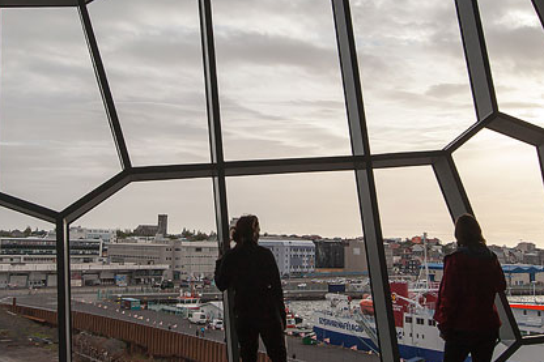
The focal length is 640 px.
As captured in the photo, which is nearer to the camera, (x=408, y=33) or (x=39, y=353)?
(x=39, y=353)

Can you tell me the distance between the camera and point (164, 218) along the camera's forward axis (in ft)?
17.9

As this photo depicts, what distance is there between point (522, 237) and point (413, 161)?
1.25m

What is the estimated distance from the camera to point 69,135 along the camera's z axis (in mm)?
5224

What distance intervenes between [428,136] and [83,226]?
3.06 m

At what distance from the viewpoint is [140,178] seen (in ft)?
17.2

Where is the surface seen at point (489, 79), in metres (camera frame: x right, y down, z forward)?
(1.97, -0.94, 5.86)

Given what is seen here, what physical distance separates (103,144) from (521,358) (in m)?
3.91

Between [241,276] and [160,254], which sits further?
[160,254]

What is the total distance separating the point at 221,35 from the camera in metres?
5.61

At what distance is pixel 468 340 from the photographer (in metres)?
4.63

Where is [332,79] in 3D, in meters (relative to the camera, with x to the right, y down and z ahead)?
(0.54, -0.93, 5.78)

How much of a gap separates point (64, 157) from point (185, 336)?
5.86 ft

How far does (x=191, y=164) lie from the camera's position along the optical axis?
17.4ft

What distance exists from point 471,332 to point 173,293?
7.89 ft

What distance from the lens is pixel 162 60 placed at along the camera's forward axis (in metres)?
5.49

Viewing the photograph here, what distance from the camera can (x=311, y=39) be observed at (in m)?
5.81

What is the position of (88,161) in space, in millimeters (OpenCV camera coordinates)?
(-1516, -167, 5210)

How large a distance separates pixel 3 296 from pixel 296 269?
7.82 ft

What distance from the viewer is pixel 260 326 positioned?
178 inches
